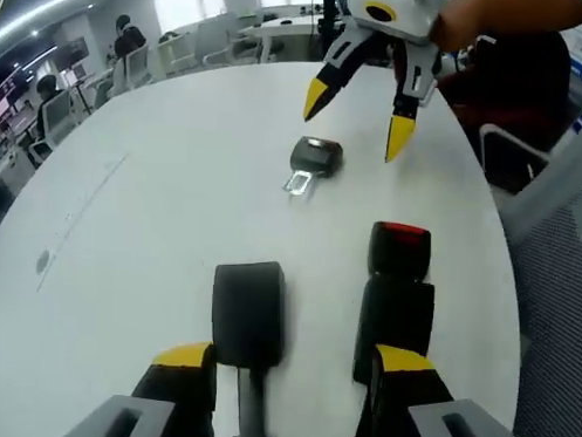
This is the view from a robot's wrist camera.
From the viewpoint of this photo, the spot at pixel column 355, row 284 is 18.2cm away.
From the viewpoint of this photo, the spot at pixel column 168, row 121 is 40.4cm away.
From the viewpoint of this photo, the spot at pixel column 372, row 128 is 32.6cm away.
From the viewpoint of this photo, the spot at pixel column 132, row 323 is 16.3cm away.
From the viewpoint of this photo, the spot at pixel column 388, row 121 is 34.0cm away.
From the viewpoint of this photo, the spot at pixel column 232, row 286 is 15.3cm away.
